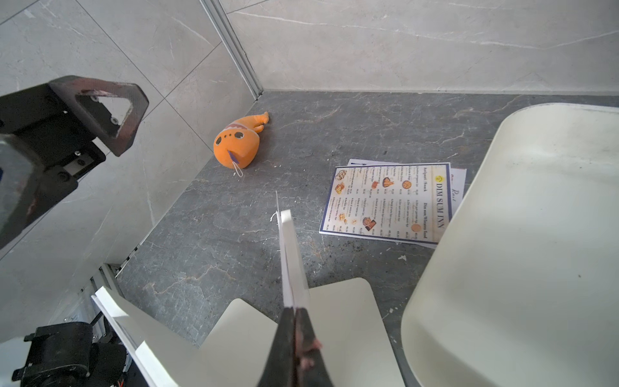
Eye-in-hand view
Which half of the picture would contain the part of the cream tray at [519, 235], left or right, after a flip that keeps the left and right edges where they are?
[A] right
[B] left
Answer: [A] right
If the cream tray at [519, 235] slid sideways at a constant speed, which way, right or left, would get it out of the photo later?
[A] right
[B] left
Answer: [B] left
